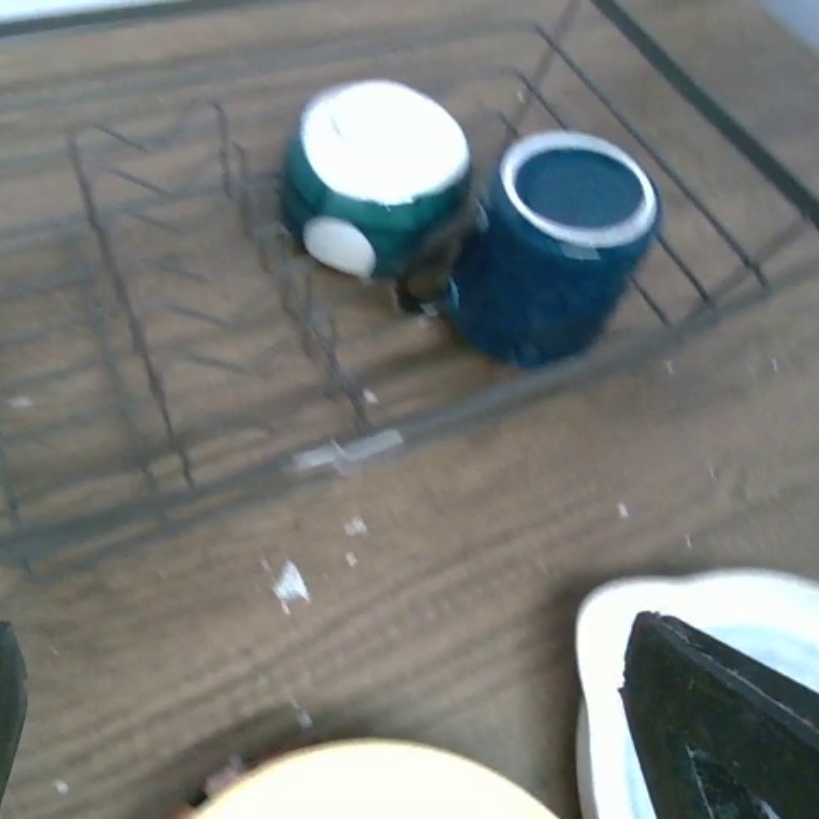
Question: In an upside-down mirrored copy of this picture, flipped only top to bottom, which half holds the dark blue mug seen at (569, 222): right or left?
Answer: right

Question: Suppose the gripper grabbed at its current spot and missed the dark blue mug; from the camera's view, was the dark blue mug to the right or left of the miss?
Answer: right

